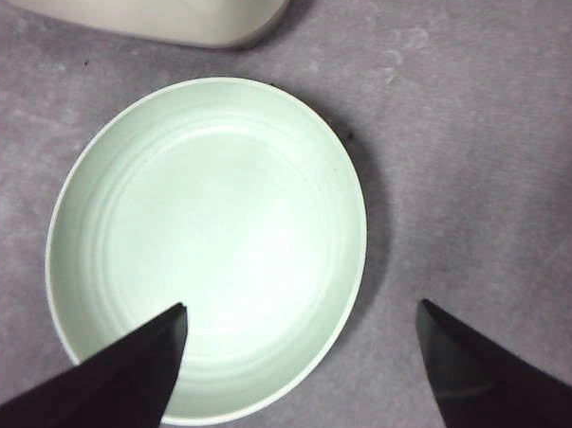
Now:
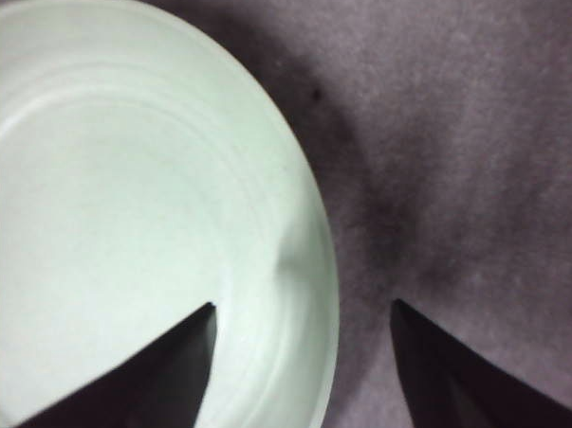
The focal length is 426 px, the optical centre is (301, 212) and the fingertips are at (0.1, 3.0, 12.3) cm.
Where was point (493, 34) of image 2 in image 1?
[444, 107]
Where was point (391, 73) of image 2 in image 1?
[391, 126]
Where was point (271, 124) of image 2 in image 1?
[331, 143]
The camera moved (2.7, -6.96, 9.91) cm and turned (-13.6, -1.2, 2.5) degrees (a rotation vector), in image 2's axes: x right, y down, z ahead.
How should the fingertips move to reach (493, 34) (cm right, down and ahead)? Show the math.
Same point in image 1: (444, 107)
Lens distortion: small
Corrected for the turn = (444, 107) rotated by (13.6, 1.2, -2.5) degrees = (461, -18)
Parallax in y = -18 − 34 = -52 px
Pixels from centre = -18 − 212 = -230 px
Depth = (focal length × move down − pixels from centre × move ahead) ÷ parallax = (426 × (-6.96) − (-230) × 9.91) ÷ (-52) = (-2964.96 − (-2279.3)) ÷ (-52) = -685.66 ÷ (-52) = 13.2 cm
Right of the camera = (x − centre x) × depth ÷ focal length = (493 − 301) × 13.2 ÷ 426 = 5.9 cm
Down from the camera = (y − centre y) × depth ÷ focal length = (34 − 212) × 13.2 ÷ 426 = -5.5 cm
From the fingertips = (right, down, depth) − fingertips = (5.9, -5.5, 13.2) − (0.1, 3.0, 12.3) = (5.8, -8.5, 0.9) cm
Between the fingers? no
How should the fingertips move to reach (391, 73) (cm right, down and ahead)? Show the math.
Same point in image 1: (391, 126)
Lens distortion: small
Corrected for the turn = (391, 126) rotated by (13.6, 1.2, -2.5) degrees = (402, 8)
Parallax in y = 8 − 73 = -65 px
Pixels from centre = 8 − 212 = -204 px
Depth = (focal length × move down − pixels from centre × move ahead) ÷ parallax = (426 × (-6.96) − (-204) × 9.91) ÷ (-65) = (-2964.96 − (-2021.64)) ÷ (-65) = -943.32 ÷ (-65) = 14.5 cm
Right of the camera = (x − centre x) × depth ÷ focal length = (391 − 301) × 14.5 ÷ 426 = 3.1 cm
Down from the camera = (y − centre y) × depth ÷ focal length = (73 − 212) × 14.5 ÷ 426 = -4.7 cm
From the fingertips = (right, down, depth) − fingertips = (3.1, -4.7, 14.5) − (0.1, 3.0, 12.3) = (3.0, -7.7, 2.2) cm
Between the fingers? no
